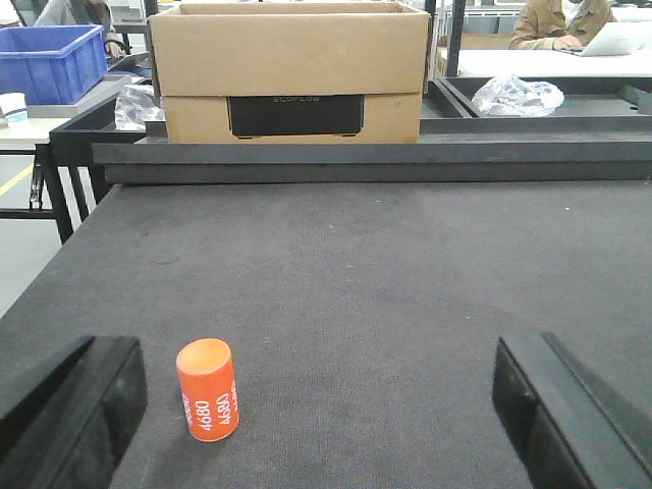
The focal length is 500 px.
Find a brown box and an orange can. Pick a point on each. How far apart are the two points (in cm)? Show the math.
Brown box: pixel (252, 71), depth ~ 86.3 cm
Orange can: pixel (205, 362), depth ~ 42.3 cm
Gap in the image plane ~ 37.6 cm
Depth gap = 86.3 - 42.3 = 44.0 cm
Total distance = sqrt(gap in the image plane**2 + depth gap**2) = sqrt(37.6**2 + 44.0**2) = 57.9 cm
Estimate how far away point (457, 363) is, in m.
0.53
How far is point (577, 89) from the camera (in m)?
1.90
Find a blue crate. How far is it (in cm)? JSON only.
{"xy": [53, 63], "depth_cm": 139.8}
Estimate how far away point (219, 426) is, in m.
0.44
